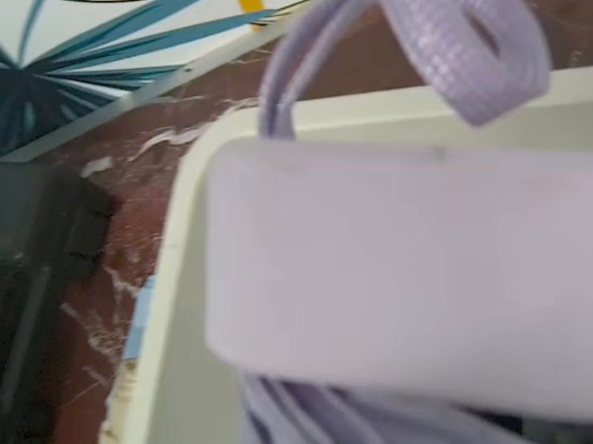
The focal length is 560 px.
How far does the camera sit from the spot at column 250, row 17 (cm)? From where the picture was taken, the spot at column 250, row 17 is about 47.9 cm away.
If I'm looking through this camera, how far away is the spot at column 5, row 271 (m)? The range from the camera to the spot at column 5, row 271 is 0.457 m.
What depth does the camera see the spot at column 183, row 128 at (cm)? The spot at column 183, row 128 appears at a camera distance of 47.9 cm.
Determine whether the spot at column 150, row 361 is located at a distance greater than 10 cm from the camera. yes
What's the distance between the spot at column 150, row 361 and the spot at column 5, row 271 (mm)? From the spot at column 150, row 361 to the spot at column 5, row 271 it is 277 mm.
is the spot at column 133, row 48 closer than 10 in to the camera no
